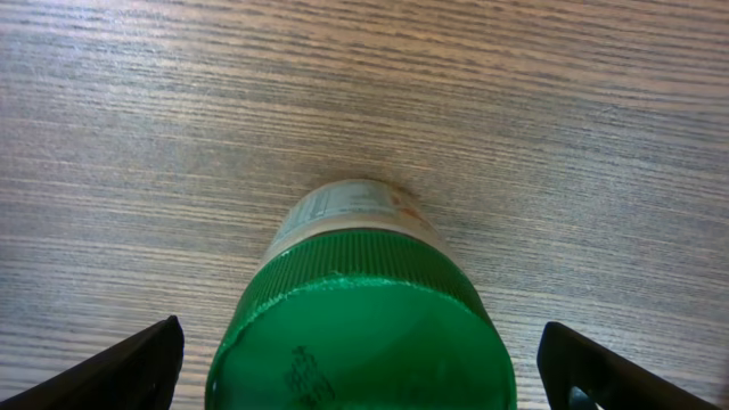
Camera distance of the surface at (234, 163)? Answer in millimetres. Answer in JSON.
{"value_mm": 146}
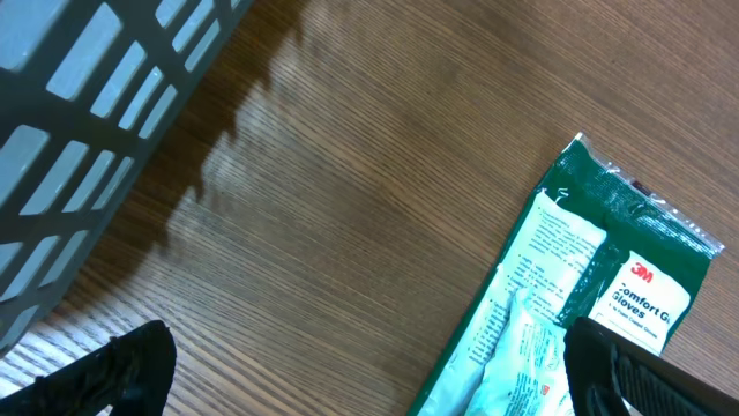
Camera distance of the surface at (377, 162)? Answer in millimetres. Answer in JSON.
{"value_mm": 232}
